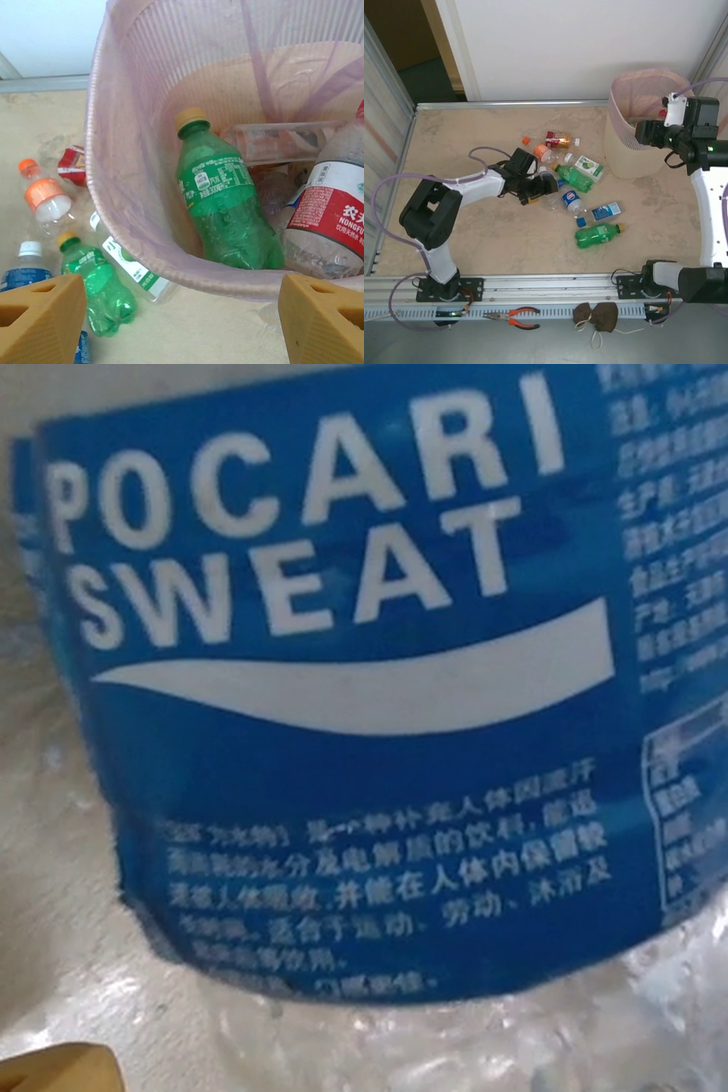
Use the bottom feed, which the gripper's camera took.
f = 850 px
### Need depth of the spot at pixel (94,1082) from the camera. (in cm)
9.0cm.

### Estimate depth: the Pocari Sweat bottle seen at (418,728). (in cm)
5.4cm.

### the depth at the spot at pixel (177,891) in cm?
6.6cm.

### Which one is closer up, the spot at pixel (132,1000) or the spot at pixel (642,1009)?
The spot at pixel (642,1009).

